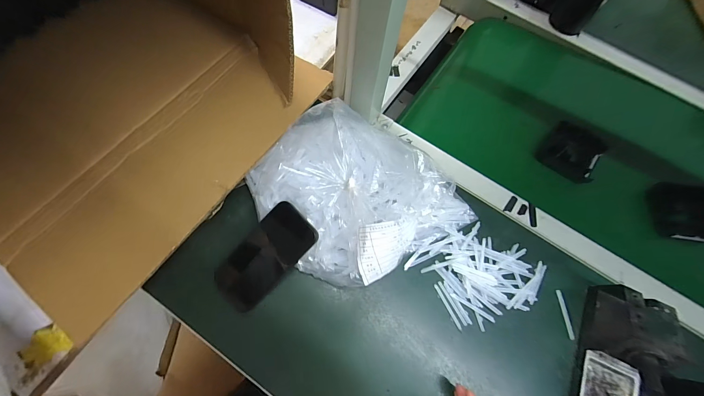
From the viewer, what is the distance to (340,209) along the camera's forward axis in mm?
399

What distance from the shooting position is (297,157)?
1.400ft

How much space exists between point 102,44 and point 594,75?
1092mm

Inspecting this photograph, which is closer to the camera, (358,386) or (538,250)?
(358,386)

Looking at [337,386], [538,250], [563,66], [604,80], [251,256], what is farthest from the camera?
[563,66]

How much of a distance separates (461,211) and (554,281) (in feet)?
0.54

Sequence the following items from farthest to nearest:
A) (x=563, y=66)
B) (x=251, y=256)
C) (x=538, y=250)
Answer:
(x=563, y=66) → (x=251, y=256) → (x=538, y=250)

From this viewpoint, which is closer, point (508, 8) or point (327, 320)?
point (327, 320)

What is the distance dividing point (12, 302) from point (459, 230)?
1.933 feet

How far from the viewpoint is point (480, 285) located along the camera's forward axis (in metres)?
0.42

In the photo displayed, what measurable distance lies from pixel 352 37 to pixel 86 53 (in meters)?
0.54

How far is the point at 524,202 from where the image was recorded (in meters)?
0.48

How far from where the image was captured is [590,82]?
0.76 meters

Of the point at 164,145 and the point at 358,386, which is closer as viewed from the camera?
the point at 358,386

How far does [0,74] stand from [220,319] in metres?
0.56

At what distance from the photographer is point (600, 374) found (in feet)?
1.29

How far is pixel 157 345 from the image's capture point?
761mm

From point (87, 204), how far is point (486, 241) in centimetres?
57.7

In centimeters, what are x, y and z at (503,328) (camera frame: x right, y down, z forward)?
(20.8, 17.9, 41.5)

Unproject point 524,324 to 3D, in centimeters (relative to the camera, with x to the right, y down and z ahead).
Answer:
(24.0, 17.6, 42.2)

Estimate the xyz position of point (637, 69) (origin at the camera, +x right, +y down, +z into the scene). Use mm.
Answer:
(533, -240, 566)

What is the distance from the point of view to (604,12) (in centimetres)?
68.9

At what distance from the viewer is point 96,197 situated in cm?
43.4
